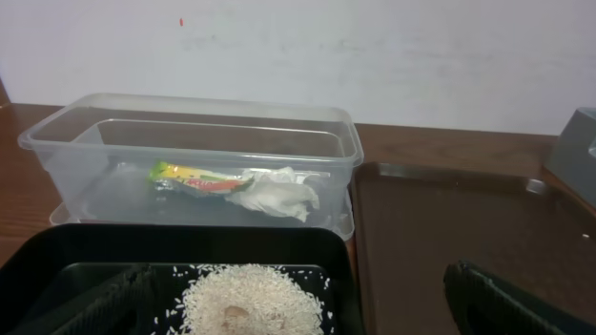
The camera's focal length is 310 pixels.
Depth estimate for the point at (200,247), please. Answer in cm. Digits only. 29.7
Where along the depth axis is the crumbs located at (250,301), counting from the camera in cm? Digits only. 26.4
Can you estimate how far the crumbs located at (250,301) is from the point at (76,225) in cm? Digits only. 17.1
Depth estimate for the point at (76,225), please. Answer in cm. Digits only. 27.8
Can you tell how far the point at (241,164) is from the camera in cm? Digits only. 29.2
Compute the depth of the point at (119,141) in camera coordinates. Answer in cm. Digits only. 41.5
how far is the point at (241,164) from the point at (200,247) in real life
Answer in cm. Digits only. 8.9
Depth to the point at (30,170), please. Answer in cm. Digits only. 42.1
